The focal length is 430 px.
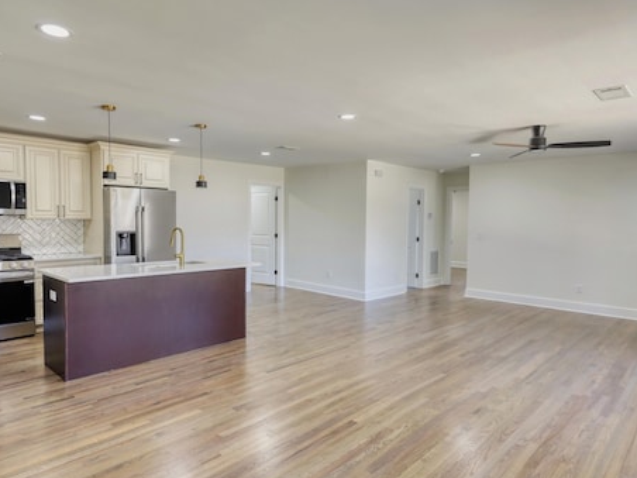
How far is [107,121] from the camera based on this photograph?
4508mm

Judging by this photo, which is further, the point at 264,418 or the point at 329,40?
the point at 264,418

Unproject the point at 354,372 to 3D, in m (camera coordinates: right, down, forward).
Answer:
(0.33, 1.24, 4.01)

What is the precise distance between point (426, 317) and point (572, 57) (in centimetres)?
430

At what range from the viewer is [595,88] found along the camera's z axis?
3.20 meters

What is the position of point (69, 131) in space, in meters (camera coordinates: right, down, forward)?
(-2.96, -1.27, 5.03)

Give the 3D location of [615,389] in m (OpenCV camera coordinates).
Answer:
(2.53, 1.28, 3.74)

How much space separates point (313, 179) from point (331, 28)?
19.7ft

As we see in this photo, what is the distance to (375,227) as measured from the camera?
763 cm

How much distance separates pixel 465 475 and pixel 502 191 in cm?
603

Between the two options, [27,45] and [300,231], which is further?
[300,231]

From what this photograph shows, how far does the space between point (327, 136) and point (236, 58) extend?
259 cm

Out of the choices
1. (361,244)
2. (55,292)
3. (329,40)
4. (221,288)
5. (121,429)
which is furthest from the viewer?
(361,244)

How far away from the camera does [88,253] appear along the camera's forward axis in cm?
590

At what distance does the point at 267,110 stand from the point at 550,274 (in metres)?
5.55

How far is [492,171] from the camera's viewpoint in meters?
7.65

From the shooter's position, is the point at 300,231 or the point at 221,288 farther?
the point at 300,231

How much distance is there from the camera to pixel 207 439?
2782 millimetres

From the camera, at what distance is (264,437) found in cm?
282

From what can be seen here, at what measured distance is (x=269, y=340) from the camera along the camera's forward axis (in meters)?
5.04

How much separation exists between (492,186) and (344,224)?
8.88 feet

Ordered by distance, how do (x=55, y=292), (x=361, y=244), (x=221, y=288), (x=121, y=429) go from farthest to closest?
1. (x=361, y=244)
2. (x=221, y=288)
3. (x=55, y=292)
4. (x=121, y=429)

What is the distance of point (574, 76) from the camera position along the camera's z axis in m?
2.96
